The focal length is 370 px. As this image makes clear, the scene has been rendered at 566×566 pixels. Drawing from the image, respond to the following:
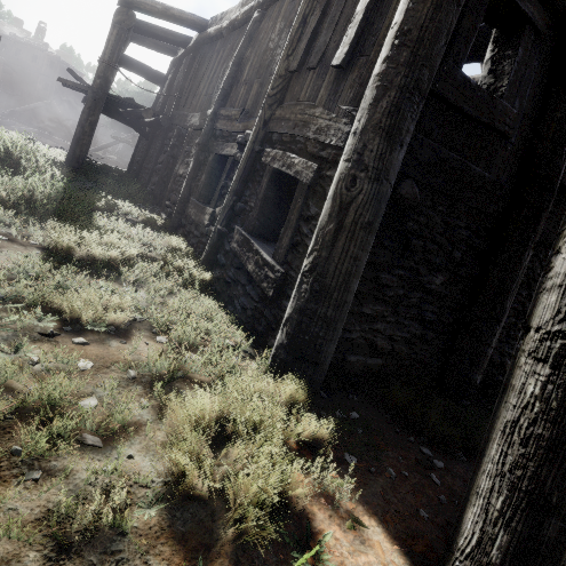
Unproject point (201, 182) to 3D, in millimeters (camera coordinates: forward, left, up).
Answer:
(6697, 1505, 1884)

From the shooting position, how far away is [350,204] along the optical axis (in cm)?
312

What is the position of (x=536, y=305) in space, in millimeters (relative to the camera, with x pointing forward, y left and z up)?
(1777, -1250, -108)

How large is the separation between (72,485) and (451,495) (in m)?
2.49

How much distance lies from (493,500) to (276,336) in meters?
2.21

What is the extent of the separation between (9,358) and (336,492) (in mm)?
2211

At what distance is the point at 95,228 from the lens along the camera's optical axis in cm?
526

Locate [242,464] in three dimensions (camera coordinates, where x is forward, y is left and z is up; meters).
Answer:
(2.24, 0.23, -1.05)

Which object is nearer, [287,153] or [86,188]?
[287,153]

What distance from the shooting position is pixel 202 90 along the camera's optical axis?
29.1ft

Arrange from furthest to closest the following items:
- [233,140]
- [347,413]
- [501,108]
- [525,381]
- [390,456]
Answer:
[233,140] > [501,108] > [347,413] > [390,456] > [525,381]

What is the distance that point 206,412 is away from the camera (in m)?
2.35

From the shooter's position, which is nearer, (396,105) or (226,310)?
(396,105)

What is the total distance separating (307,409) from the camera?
2958 mm

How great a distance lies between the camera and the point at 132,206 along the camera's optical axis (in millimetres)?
8314

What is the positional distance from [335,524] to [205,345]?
191 centimetres

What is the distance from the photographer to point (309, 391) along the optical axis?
3055mm

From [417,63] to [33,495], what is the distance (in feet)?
12.4

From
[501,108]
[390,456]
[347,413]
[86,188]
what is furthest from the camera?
[86,188]

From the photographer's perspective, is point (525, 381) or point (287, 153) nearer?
point (525, 381)

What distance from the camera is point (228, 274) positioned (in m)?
4.86

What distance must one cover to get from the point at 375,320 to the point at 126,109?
12.2 meters

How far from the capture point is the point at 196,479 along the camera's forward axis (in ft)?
6.42
